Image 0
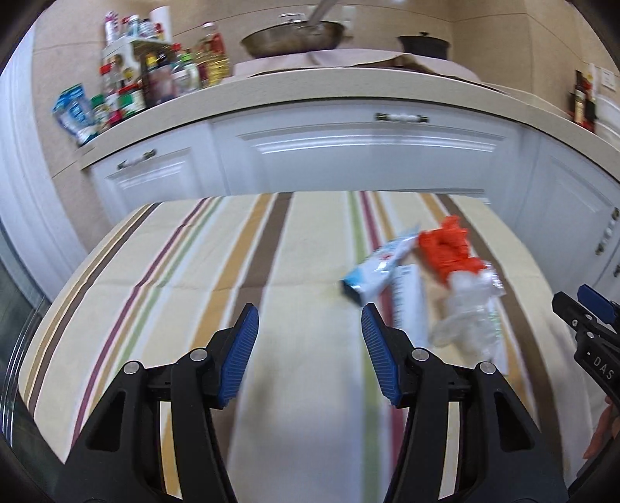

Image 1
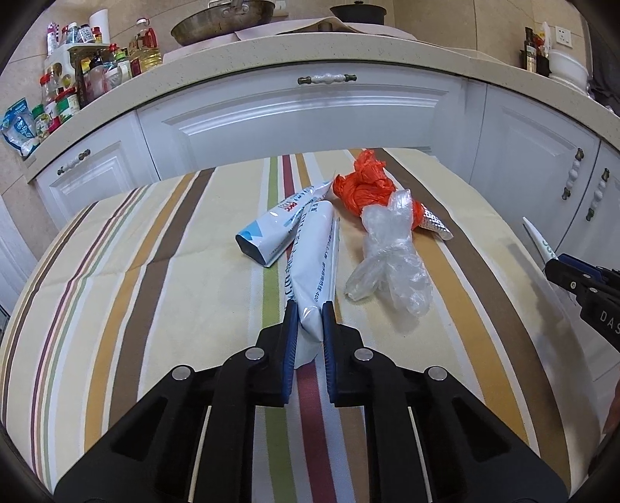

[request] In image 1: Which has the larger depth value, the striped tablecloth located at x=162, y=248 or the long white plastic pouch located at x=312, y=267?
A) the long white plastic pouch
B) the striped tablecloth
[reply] B
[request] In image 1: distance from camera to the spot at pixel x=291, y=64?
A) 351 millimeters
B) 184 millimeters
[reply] A
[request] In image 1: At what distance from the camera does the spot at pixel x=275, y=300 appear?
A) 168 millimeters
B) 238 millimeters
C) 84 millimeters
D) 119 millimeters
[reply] A
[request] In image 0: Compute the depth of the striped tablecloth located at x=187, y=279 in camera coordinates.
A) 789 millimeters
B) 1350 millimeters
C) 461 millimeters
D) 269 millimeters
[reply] D
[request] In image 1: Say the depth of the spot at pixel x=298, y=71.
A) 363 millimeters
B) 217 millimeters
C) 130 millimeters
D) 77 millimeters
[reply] A
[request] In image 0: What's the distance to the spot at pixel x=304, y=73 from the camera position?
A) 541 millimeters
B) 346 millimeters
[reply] B
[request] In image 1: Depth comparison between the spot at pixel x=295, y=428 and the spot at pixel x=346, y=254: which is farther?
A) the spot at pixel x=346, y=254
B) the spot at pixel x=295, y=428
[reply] A
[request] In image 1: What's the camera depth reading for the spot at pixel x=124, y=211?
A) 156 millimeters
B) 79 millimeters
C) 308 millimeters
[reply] C
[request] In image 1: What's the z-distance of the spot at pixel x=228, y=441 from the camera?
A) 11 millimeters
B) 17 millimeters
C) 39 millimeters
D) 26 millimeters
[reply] C
